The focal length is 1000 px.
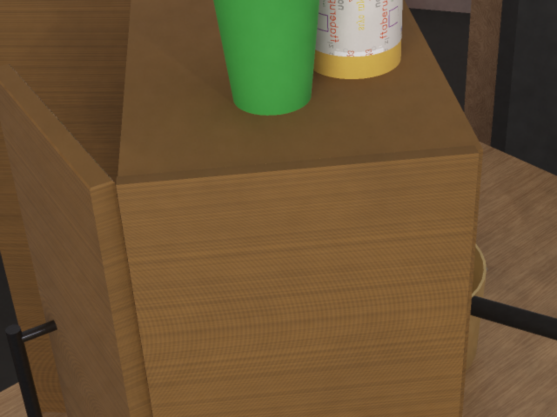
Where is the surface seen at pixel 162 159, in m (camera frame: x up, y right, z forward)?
(0.027, -0.063, 0.540)

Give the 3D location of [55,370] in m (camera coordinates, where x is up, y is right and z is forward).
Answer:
(-0.177, -0.244, 1.094)

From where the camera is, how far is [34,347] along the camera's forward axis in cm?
107.8

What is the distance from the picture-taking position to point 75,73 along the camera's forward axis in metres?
0.89

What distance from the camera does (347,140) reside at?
21.57 inches

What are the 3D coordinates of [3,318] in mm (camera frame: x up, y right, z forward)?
(-247, -616, 2247)

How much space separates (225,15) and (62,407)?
70.0 cm

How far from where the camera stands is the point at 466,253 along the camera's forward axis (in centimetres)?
56.6

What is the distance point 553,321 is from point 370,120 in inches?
21.26

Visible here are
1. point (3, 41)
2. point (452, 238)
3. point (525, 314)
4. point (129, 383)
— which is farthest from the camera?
point (525, 314)

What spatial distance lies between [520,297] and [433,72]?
71.6 cm

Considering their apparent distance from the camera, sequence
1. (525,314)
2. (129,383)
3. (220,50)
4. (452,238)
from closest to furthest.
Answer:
(452,238) < (129,383) < (220,50) < (525,314)

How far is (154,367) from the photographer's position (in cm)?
59.0

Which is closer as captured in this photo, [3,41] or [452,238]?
[452,238]

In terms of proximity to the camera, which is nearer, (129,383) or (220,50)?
(129,383)

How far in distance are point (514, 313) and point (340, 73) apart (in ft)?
1.73

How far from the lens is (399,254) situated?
56.2 cm

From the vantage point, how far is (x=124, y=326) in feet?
1.88

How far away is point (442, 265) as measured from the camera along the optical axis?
0.57 m

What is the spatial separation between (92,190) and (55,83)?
15.80 inches

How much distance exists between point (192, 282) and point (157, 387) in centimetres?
8.1

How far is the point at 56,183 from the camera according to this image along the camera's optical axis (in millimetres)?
582

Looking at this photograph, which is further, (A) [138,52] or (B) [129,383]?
(A) [138,52]
